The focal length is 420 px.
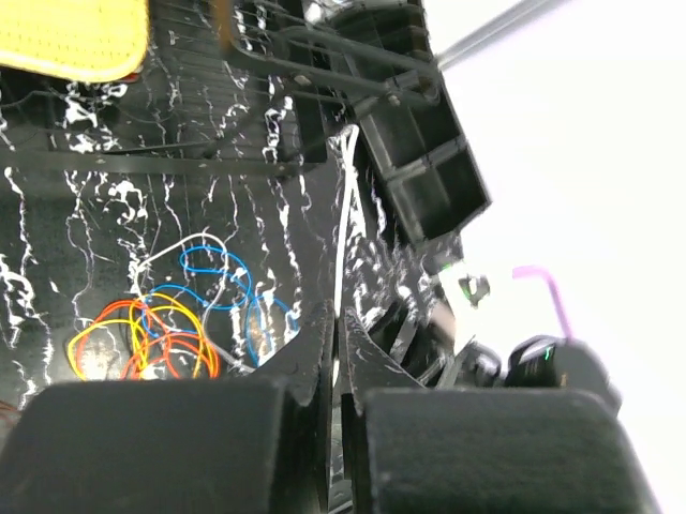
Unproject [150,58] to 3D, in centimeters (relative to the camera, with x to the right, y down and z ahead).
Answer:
(-21.7, -22.7, 46.3)

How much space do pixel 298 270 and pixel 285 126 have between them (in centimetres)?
19.7

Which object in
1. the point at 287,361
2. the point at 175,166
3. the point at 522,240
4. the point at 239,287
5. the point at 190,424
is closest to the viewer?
the point at 190,424

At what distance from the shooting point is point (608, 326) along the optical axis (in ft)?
2.19

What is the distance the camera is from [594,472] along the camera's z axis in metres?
0.03

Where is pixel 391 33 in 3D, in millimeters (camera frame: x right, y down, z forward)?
(79, -381, 694)

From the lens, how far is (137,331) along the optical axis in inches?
16.48

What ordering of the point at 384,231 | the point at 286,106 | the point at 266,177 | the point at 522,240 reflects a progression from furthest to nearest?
the point at 522,240, the point at 384,231, the point at 286,106, the point at 266,177

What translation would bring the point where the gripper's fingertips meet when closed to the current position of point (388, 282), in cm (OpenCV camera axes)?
(7.1, 1.4, 50.4)

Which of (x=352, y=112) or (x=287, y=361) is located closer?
(x=287, y=361)

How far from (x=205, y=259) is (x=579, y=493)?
0.48 m

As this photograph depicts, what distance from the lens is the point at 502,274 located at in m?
0.80

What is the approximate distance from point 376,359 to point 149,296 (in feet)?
1.30

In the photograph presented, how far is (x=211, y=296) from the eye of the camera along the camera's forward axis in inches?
18.60

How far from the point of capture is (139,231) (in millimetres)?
433

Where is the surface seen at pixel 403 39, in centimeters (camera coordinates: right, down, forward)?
(9.8, -36.9, 68.9)

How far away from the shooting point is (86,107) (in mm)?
415

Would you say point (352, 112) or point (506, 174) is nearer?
point (352, 112)

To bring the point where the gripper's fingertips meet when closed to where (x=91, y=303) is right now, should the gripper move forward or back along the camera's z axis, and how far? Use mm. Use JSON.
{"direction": "forward", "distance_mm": 247}

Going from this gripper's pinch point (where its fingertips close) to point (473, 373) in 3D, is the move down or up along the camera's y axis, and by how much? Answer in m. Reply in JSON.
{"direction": "down", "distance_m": 0.076}

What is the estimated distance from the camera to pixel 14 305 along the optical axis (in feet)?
1.18

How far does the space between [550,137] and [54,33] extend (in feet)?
2.30

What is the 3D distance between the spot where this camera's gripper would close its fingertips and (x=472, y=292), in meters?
0.20

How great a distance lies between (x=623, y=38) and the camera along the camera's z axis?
0.62m

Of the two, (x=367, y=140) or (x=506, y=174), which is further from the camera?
(x=506, y=174)

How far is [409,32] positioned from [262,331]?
0.53 metres

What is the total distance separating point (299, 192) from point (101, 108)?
0.25 metres
